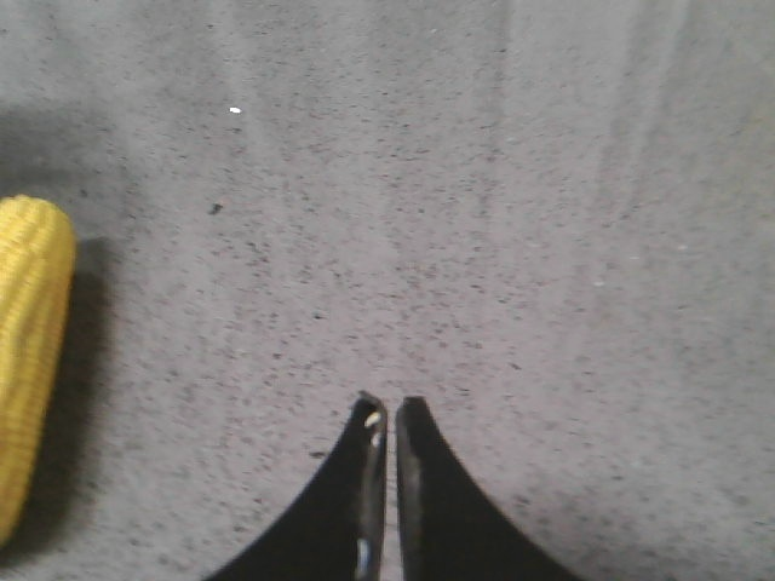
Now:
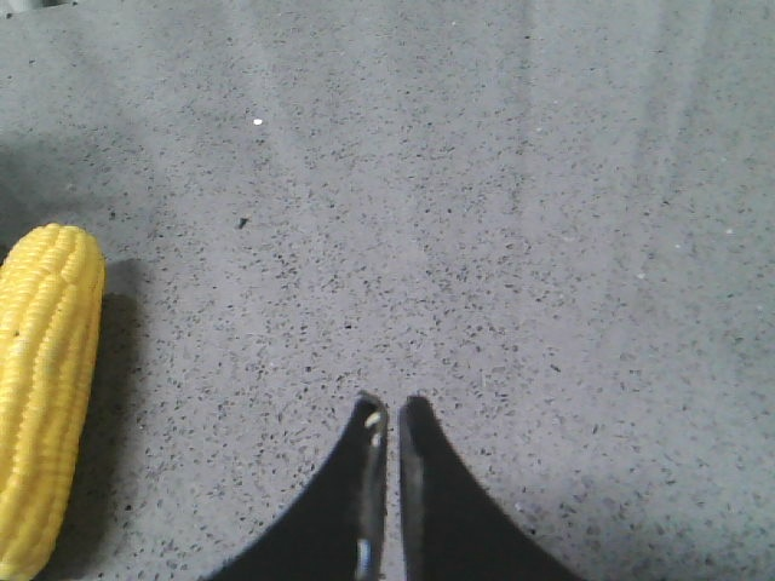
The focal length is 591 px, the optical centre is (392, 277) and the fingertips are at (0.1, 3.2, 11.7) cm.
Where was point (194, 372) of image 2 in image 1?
[162, 354]
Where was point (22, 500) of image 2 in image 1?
out of view
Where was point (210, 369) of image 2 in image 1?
[177, 352]
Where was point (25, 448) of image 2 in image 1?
out of view
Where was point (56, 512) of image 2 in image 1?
[19, 486]
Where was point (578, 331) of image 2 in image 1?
[538, 332]
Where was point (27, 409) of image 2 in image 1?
out of view
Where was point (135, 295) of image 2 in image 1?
[104, 275]
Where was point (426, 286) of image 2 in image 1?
[396, 282]
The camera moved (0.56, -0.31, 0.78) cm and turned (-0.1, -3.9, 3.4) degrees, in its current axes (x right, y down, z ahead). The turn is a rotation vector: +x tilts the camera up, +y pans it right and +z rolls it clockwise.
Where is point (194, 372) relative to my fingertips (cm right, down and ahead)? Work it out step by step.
Same point in image 1: (162, 354)
Lens distortion: small
Without the rotation = (162, 354) rotated by (0.1, 3.9, -3.4) degrees = (212, 363)
Parallax in x = 212 - 194 = 18 px
Pixels from centre = 212 - 392 = -180 px
Depth = (focal length × move right - pixels from centre × move ahead) / parallax = (591 × 0.56 - (-180) × 0.78) / 18 = (330.96 - (-140.4)) / 18 = 471.36 / 18 = 26.2 cm
Right of the camera = (x - centre x) × depth / focal length = (194 - 392) × 26.2 / 591 = -8.8 cm
Down from the camera = (y - centre y) × depth / focal length = (372 - 277) × 26.2 / 591 = 4.2 cm
Offset = (right, down, depth) - fingertips = (-8.8, 4.2, 26.2) - (0.1, 3.2, 11.7) = (-8.9, 1.0, 14.5) cm
Between the fingers? no
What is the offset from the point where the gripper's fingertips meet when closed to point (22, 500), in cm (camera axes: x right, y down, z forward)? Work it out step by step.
Same point in image 1: out of view, so can't triangulate
Depth by eye ≈ 19.5 cm
Right of the camera = (x - centre x) × depth / focal length = (22 - 392) × 19.5 / 591 = -12.2 cm
Down from the camera = (y - centre y) × depth / focal length = (500 - 277) × 19.5 / 591 = 7.4 cm
Offset = (right, down, depth) - fingertips = (-12.2, 7.4, 19.5) - (0.1, 3.2, 11.7) = (-12.3, 4.2, 7.8) cm
Between the fingers? no
